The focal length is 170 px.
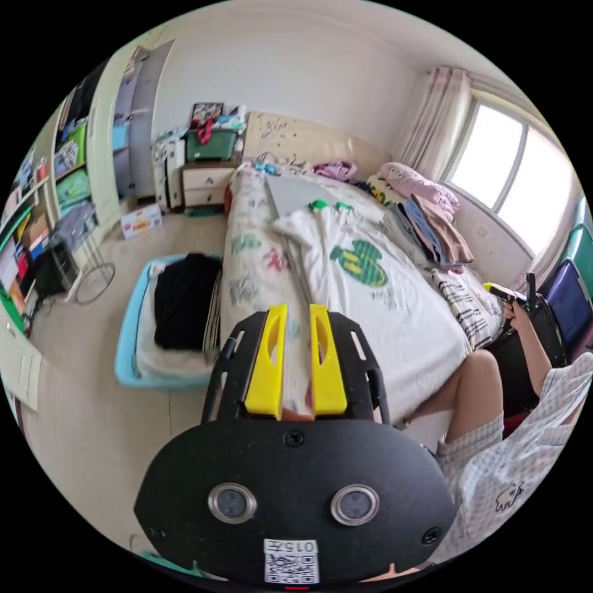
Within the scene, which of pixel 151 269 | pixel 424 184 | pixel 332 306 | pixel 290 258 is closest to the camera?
pixel 332 306

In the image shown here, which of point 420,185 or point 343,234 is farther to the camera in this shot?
point 420,185

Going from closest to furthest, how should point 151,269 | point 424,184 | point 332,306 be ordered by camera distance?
point 332,306
point 151,269
point 424,184

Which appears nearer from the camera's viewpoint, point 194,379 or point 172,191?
point 194,379

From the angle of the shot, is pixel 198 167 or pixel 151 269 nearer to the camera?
pixel 151 269

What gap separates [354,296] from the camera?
1.400ft

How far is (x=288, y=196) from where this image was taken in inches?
34.28

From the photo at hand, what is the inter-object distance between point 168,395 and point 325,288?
763mm

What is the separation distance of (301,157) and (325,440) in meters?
2.411

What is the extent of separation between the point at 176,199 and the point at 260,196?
4.190ft

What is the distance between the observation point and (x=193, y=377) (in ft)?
1.364

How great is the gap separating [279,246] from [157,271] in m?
0.581

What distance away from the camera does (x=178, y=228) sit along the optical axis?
4.307 ft

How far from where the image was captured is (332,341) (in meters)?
0.090

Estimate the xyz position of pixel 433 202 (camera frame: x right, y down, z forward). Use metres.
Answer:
(1.152, -0.841, 1.056)

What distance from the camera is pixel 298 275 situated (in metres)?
0.439

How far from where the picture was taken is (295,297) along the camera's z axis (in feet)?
1.290

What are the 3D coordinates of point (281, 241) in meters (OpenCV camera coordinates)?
(-0.051, -0.198, 0.543)

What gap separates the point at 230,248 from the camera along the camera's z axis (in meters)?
0.494

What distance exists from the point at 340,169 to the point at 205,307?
214.5 cm

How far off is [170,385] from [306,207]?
92.7 centimetres

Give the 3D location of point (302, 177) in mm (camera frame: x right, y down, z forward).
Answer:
(44, -1189, 1409)

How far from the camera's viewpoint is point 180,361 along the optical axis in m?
0.468
